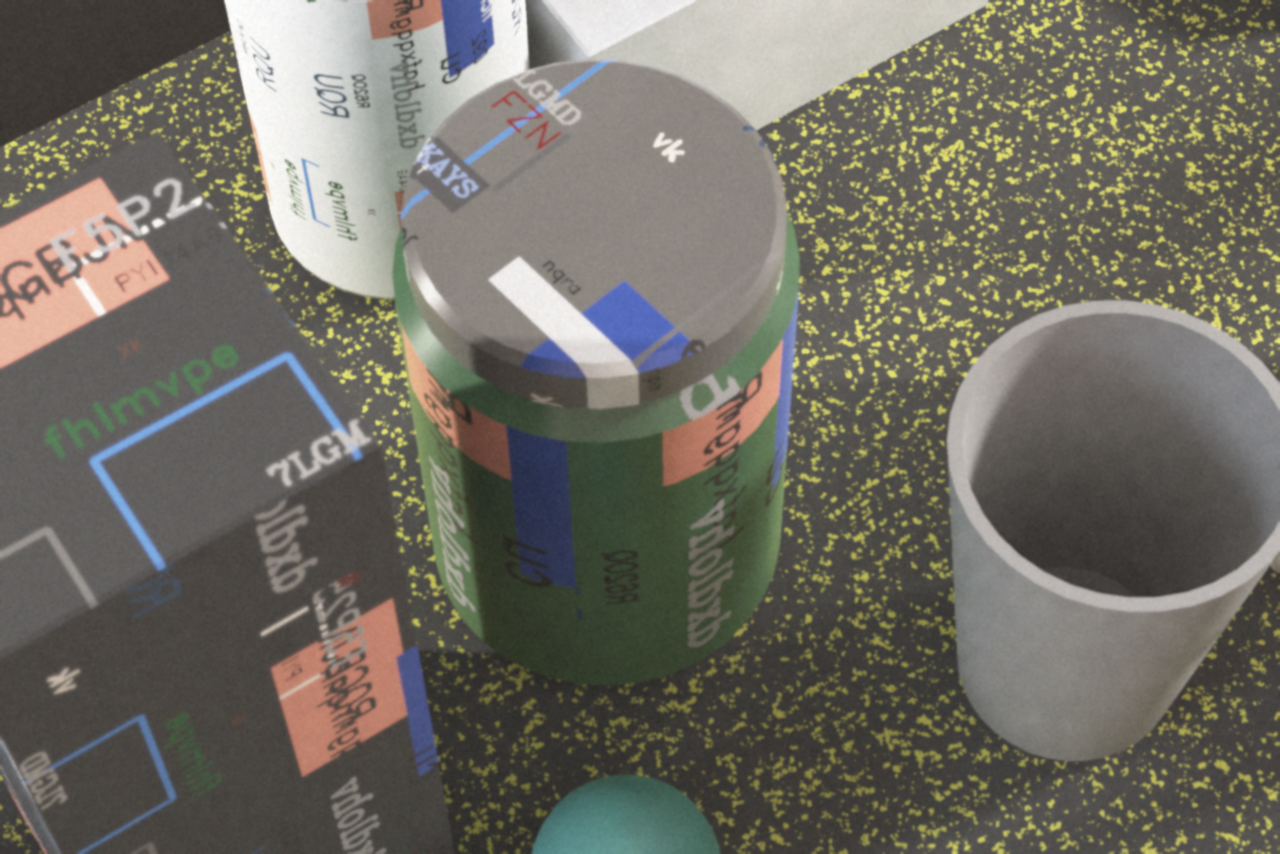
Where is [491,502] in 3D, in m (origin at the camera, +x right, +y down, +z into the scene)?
(-0.030, 0.015, 0.553)

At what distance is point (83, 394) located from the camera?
0.429m

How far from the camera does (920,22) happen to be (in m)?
0.702

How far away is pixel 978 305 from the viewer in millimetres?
669

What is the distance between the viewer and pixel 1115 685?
56.2 cm

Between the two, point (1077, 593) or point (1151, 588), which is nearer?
point (1077, 593)

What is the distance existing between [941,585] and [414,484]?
124 mm

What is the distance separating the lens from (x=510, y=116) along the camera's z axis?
1.748 feet

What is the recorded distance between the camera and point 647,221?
1.707ft

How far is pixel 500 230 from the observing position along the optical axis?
520mm

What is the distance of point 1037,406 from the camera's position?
1.889 ft

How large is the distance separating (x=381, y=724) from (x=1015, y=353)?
0.150 meters

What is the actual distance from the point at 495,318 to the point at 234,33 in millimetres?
136

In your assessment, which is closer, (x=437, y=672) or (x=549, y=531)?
(x=549, y=531)

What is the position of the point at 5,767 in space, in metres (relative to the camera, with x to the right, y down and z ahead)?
(-0.117, 0.063, 0.509)

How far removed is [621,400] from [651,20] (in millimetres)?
147

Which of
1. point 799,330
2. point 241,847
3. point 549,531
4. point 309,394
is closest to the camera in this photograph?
point 309,394

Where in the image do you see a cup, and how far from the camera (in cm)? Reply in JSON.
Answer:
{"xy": [1109, 505], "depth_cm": 60.7}
